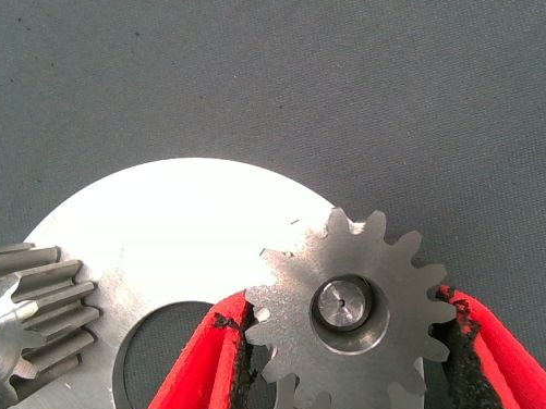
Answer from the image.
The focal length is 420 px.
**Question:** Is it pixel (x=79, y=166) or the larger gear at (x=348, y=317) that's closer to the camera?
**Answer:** The larger gear at (x=348, y=317)

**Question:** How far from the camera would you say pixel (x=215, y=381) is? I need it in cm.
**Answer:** 7.2 cm

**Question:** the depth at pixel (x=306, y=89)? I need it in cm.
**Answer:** 13.7 cm

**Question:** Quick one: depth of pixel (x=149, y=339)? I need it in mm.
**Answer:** 140 mm

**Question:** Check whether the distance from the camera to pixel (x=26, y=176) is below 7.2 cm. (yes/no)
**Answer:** No

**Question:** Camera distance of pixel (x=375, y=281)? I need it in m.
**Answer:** 0.078 m

